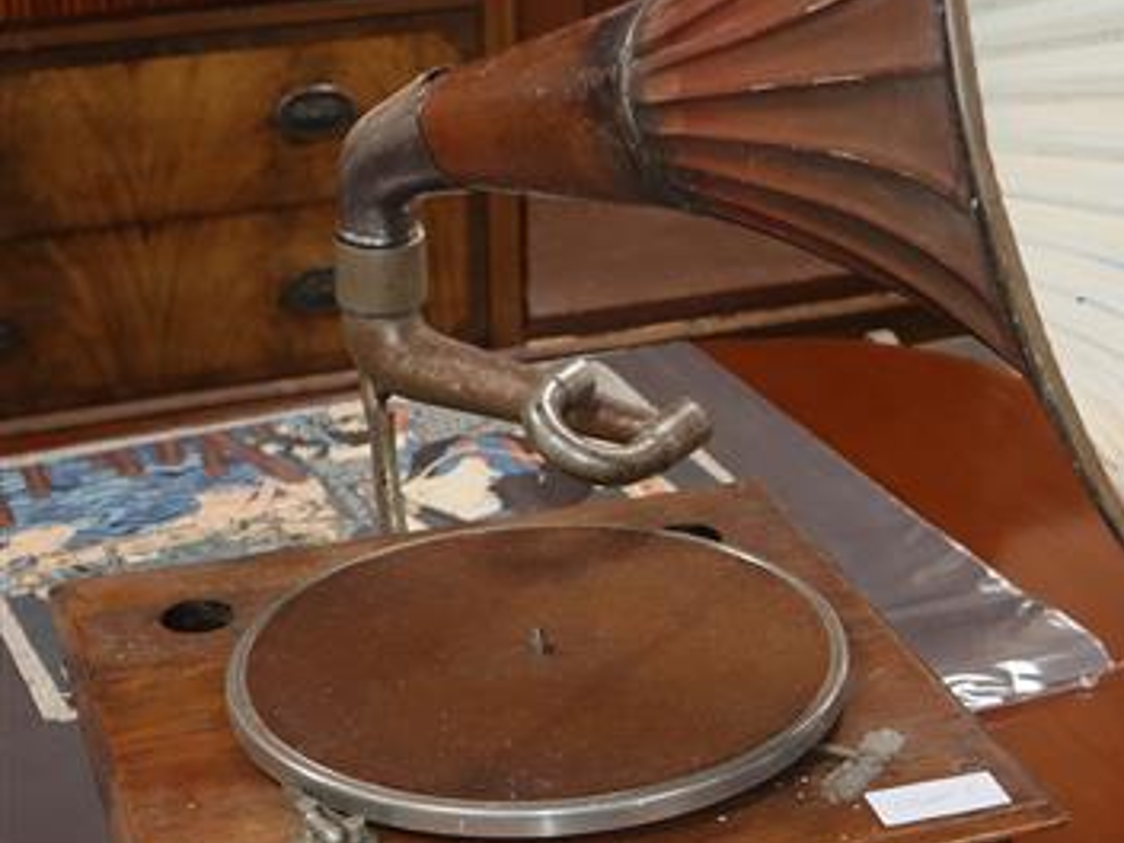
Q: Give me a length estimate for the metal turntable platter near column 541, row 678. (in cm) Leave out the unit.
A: 24
